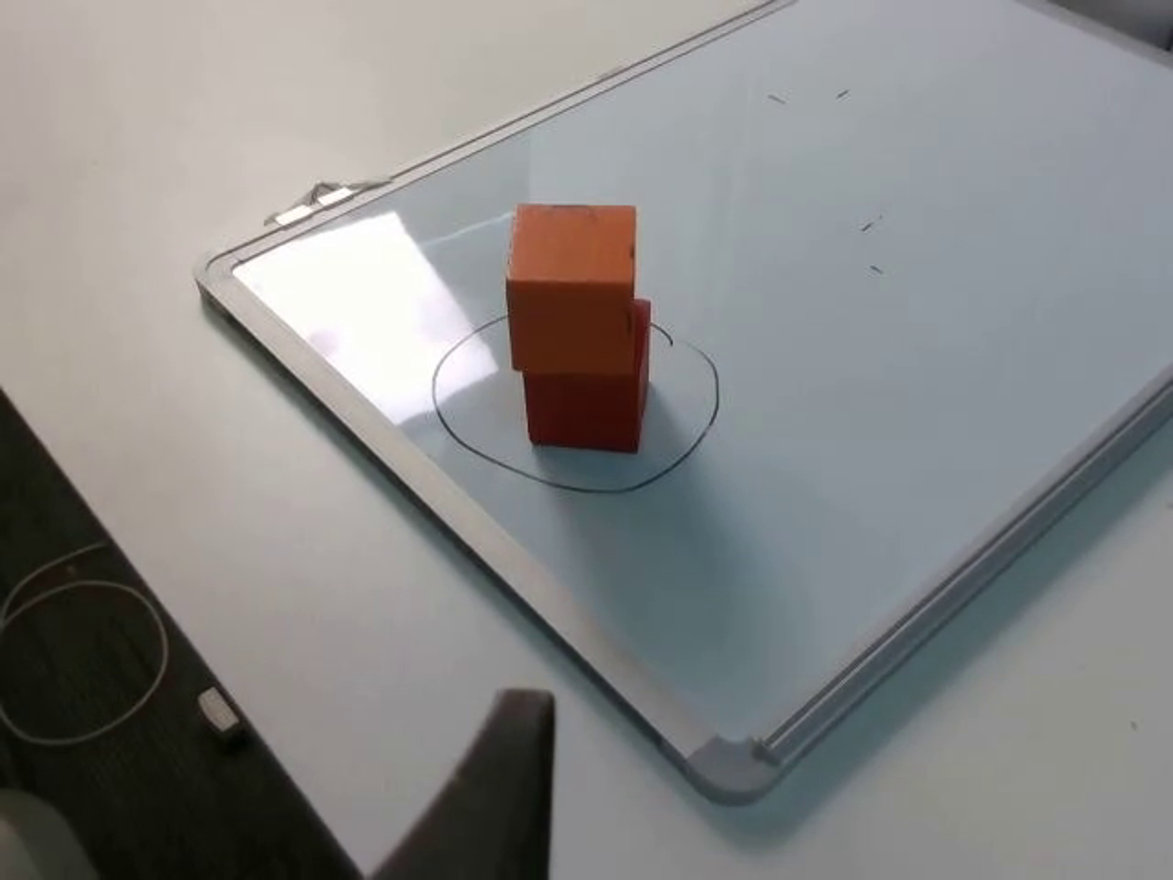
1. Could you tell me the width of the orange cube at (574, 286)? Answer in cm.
Probably around 5 cm.
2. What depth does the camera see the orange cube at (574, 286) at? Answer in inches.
Roughly 17 in from the viewpoint.
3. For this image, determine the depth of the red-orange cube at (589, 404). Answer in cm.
Its depth is about 48 cm.
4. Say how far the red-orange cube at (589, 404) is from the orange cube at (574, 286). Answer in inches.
That's roughly 3 in.
